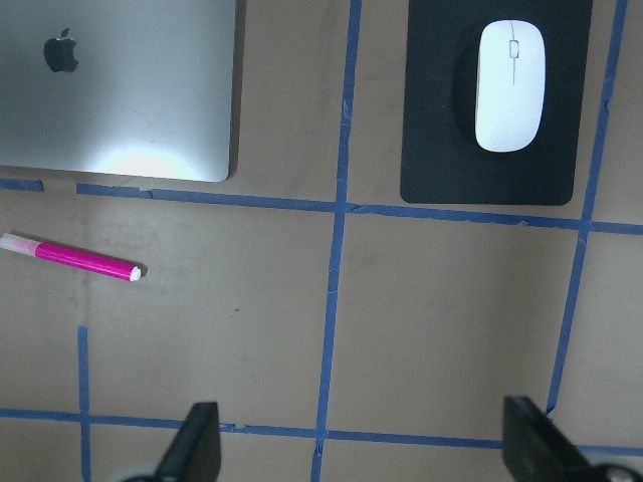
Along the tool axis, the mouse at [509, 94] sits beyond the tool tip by 25.9 centimetres.
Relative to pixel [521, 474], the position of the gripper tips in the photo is higher.
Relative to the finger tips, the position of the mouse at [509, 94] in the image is higher.
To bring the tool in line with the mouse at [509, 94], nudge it right.
